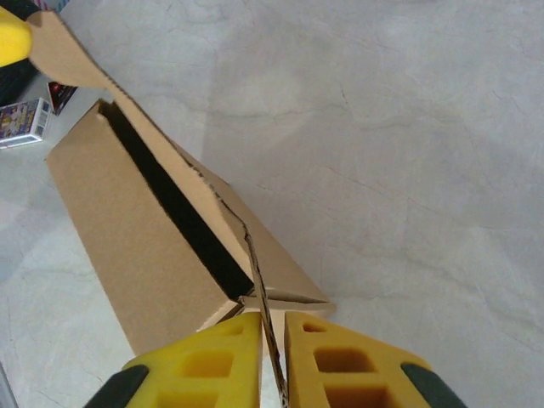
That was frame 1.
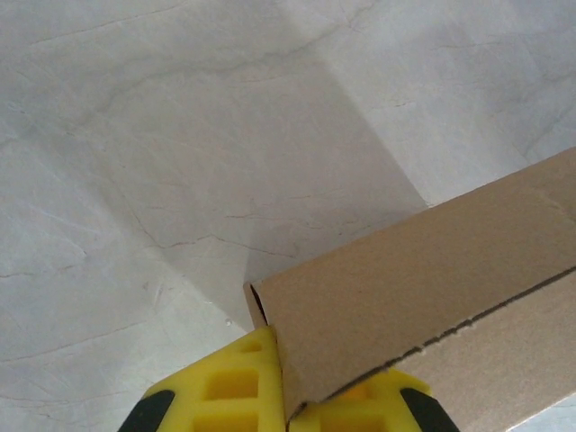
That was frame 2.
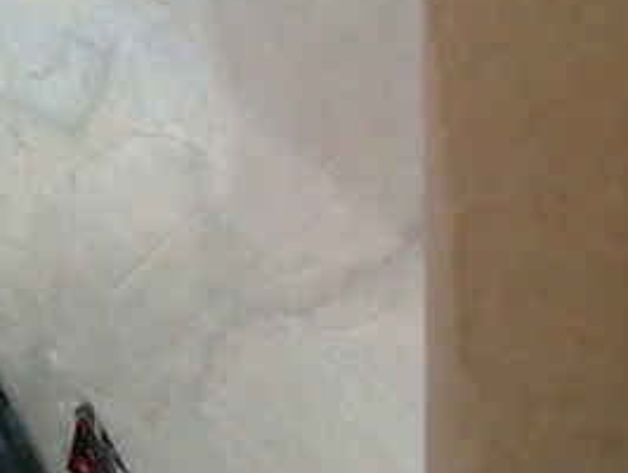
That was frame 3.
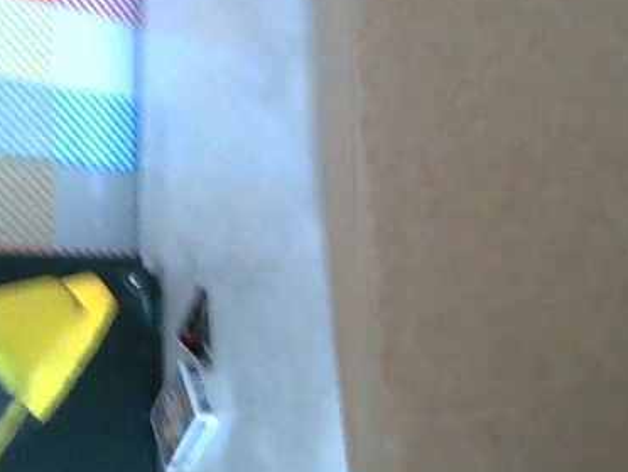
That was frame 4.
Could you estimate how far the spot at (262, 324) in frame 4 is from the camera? 487 millimeters
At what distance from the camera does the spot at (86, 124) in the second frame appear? 236 millimeters
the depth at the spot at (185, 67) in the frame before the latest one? 336 millimeters
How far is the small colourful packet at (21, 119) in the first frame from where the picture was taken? 462 millimeters
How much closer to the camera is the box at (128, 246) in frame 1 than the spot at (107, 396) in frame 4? 455 millimeters
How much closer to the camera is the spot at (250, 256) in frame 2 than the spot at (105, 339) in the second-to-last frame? 221 millimeters
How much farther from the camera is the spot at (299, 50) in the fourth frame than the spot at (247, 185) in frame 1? 143 millimeters
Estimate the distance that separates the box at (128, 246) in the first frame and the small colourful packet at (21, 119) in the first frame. 442 millimeters
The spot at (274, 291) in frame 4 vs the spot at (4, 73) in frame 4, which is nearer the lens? the spot at (274, 291) in frame 4
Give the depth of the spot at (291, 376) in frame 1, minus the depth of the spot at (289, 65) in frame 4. -409 millimeters
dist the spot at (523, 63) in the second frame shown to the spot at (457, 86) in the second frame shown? 66 millimeters
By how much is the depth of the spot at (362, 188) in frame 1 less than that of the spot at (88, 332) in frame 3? 201 millimeters
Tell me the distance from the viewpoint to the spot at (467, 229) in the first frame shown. 240 millimeters
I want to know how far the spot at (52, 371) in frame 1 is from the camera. 337 millimeters
